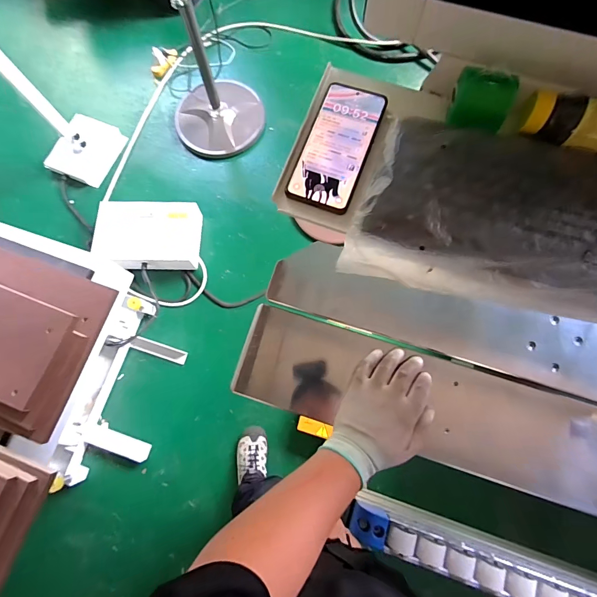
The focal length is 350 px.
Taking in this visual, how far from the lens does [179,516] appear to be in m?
1.381

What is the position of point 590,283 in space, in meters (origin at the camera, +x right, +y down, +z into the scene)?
(0.286, -0.016, 0.350)

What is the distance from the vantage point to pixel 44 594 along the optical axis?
1.333 meters

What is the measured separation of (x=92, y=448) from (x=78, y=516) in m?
0.238

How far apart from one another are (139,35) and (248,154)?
941 mm

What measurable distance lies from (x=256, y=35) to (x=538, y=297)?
221.8cm

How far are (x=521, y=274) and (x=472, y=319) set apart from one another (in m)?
0.424

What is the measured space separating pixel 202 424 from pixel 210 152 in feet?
4.252

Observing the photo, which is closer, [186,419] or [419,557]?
[419,557]

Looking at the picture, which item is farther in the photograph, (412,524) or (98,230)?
(98,230)

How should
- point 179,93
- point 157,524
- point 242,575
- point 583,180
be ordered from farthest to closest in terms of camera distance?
point 179,93 → point 157,524 → point 583,180 → point 242,575

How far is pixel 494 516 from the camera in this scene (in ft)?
4.339

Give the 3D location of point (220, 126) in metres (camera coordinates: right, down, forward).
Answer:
(-0.396, -0.872, 1.710)

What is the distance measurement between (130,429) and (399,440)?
1340 mm

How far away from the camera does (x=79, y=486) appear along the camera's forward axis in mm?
1364

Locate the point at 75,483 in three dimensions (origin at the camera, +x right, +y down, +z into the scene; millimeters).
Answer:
(-844, 691, 1348)

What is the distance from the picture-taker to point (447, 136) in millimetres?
394

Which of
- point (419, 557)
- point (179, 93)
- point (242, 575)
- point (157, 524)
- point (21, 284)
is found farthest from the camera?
point (179, 93)

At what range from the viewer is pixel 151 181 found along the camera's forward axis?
1.723 metres

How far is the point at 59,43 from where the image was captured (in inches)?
69.61

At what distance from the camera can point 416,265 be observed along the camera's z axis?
0.362 meters

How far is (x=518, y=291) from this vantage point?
1.166 feet

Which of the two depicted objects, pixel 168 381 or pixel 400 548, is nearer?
pixel 400 548
